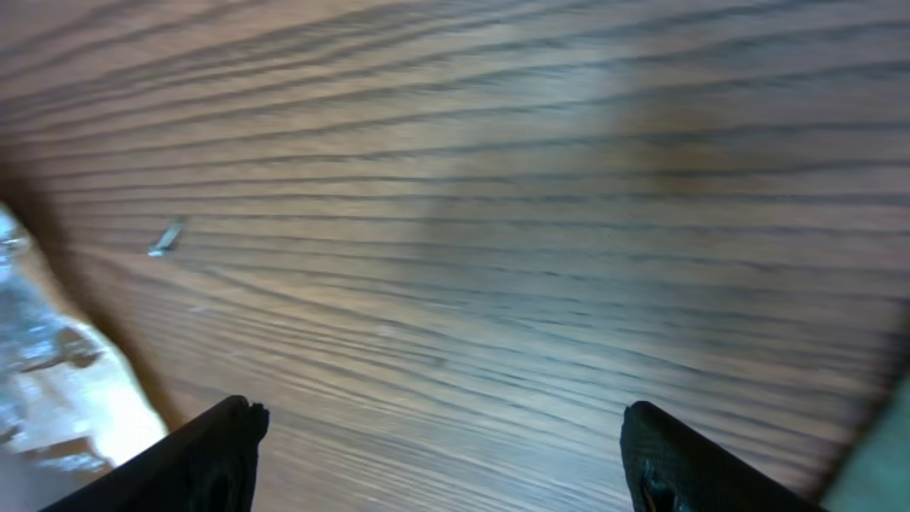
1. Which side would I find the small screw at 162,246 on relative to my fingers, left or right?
To bring the tool in line with the small screw at 162,246, nudge it left.
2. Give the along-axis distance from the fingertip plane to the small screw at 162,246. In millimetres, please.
Moving straight along its axis, the tool tip reaches the level of the small screw at 162,246 after 115 mm.
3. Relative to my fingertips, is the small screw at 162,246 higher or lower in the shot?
The small screw at 162,246 is higher in the shot.
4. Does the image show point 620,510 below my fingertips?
Yes.
